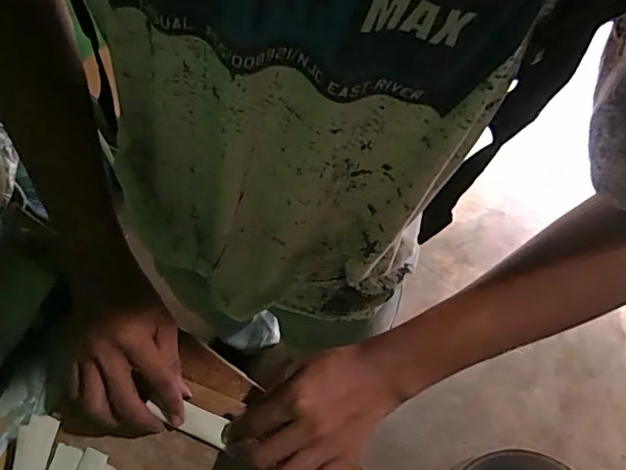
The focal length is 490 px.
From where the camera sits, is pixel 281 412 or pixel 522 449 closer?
pixel 281 412

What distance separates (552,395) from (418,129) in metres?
1.278

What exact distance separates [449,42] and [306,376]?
0.808ft

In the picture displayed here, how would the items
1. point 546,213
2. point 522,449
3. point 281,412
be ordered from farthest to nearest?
point 546,213
point 522,449
point 281,412

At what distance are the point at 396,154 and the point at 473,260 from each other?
117.4 cm

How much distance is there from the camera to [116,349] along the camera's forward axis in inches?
14.27

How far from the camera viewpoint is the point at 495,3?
0.217 meters

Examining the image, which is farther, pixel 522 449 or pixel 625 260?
pixel 522 449

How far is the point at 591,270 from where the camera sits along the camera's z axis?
37.9 centimetres

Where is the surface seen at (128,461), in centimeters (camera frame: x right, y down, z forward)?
(-16.3, 19.9, 39.0)

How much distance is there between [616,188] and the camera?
0.344 m

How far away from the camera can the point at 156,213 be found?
1.649 feet

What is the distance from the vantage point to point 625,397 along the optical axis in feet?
4.551

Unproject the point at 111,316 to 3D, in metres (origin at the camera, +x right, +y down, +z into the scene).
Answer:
(-0.169, 0.068, 0.382)

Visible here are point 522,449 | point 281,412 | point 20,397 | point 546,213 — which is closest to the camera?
point 281,412

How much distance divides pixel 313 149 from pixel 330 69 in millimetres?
55

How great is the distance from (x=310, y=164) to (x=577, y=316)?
23.2 cm

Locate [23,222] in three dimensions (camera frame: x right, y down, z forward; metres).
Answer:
(-0.298, -0.013, 0.473)

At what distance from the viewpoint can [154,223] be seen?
1.744ft

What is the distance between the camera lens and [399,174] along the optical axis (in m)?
0.338

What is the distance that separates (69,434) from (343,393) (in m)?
0.248

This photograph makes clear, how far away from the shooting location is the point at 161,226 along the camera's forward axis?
520 mm
